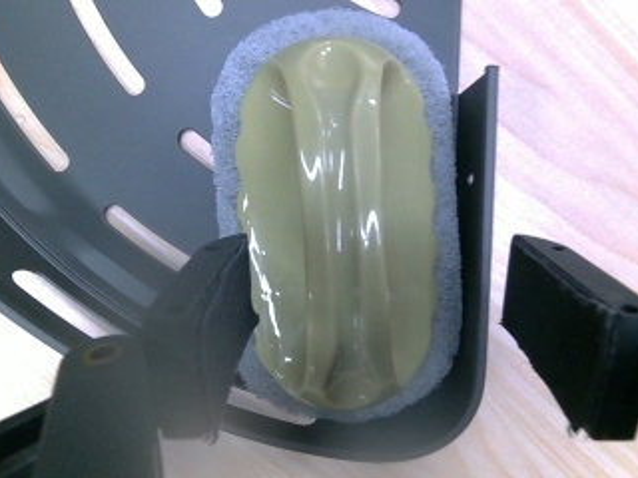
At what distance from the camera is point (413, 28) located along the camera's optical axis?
0.515 feet

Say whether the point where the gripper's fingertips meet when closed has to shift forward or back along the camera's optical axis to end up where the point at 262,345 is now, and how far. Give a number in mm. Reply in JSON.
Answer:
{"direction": "forward", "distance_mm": 22}

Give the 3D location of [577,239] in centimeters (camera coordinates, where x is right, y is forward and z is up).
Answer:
(10.2, 16.6, 0.0)

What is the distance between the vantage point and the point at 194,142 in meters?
0.164

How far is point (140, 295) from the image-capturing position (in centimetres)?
17.0

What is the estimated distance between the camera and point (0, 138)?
0.542 ft

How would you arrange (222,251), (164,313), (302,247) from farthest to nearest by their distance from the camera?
(302,247)
(222,251)
(164,313)

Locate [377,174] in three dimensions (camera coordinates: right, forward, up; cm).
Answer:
(1.7, 12.0, 1.8)

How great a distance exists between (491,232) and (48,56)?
0.167 meters

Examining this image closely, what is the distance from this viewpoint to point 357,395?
13.1 cm

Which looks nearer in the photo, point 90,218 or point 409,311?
point 409,311

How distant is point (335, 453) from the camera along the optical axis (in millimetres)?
139

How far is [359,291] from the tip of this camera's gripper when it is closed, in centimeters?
1.5

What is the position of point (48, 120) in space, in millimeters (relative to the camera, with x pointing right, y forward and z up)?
(-100, 165, 44)

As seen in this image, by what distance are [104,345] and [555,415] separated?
180 mm

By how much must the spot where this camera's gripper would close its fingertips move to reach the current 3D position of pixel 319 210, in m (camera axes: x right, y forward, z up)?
(-0.014, 0.010, 0.015)

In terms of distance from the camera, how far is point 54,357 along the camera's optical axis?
175 mm

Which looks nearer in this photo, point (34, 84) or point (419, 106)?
point (419, 106)

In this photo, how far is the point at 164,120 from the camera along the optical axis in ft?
0.536

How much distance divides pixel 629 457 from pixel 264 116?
0.203 m

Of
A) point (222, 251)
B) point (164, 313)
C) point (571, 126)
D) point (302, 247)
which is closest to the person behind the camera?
point (164, 313)

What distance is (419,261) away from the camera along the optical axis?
0.132m

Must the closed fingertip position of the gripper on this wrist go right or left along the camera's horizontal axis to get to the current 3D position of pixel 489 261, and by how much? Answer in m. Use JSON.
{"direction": "right", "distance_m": 0.038}

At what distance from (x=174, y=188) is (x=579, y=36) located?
0.163 metres

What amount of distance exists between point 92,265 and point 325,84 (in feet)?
0.386

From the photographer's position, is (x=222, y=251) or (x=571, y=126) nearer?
(x=222, y=251)
